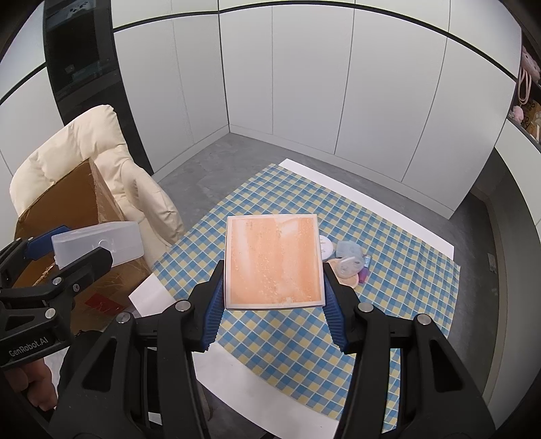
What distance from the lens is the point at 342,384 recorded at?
0.228 meters

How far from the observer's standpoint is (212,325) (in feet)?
0.240

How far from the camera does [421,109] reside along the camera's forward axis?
75.2cm

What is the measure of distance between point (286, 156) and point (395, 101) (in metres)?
0.807

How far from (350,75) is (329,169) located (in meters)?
0.628

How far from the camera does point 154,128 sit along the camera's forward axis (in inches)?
40.90

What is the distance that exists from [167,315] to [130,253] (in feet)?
0.312

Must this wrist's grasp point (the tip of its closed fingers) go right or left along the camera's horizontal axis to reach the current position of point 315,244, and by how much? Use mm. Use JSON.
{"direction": "right", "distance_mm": 22}

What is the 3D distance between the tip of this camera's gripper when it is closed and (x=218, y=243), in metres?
0.301

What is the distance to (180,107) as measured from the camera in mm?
1126

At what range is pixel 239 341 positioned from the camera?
0.935 ft

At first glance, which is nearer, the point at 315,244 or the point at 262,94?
the point at 315,244

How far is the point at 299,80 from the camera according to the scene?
3.399ft

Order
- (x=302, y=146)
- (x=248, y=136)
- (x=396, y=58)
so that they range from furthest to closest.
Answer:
(x=248, y=136), (x=302, y=146), (x=396, y=58)

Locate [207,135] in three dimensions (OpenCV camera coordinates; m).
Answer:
(-0.490, -0.594, 1.455)

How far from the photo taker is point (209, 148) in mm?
1484

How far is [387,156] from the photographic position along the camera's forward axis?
1.059m

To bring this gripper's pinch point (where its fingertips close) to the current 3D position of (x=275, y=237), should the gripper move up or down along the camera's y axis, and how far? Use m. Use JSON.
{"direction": "up", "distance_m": 0.024}

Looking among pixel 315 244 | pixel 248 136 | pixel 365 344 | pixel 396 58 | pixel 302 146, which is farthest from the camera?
pixel 248 136

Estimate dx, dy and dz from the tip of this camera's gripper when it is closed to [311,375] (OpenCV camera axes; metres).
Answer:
(0.061, 0.215, 0.115)

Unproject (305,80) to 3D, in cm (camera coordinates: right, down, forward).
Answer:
(19.3, -76.9, 101.9)

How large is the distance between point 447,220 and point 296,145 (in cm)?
119.0

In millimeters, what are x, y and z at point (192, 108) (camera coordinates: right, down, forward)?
(-536, -709, 1215)

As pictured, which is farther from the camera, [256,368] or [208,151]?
[208,151]

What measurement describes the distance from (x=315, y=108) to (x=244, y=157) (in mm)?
581

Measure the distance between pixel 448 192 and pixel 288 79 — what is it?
1.195 meters
